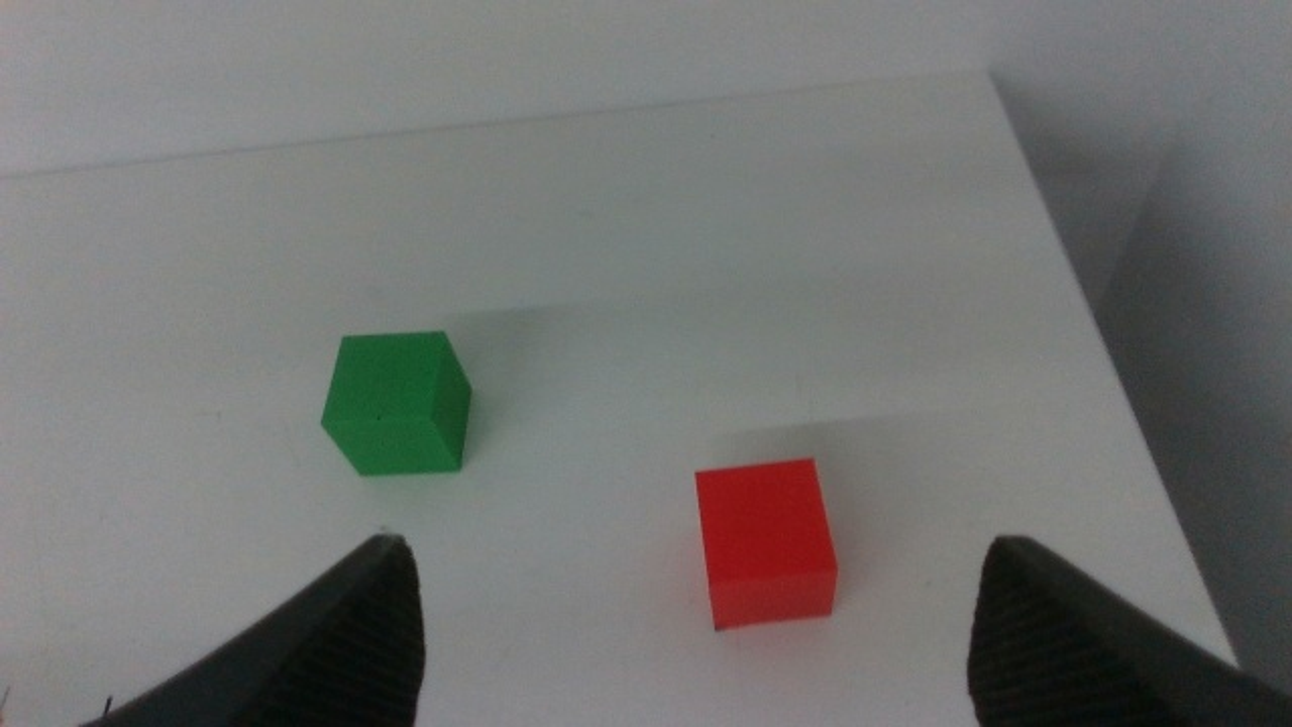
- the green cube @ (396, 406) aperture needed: 69 mm
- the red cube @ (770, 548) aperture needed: 48 mm
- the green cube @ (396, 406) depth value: 411 mm
